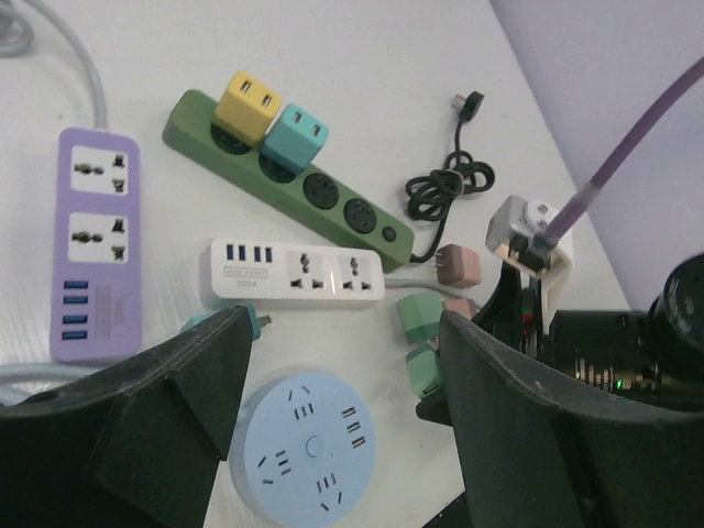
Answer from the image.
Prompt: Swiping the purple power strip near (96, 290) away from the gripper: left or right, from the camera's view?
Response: Left

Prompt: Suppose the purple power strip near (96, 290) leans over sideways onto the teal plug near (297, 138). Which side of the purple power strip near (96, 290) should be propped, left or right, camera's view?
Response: Right

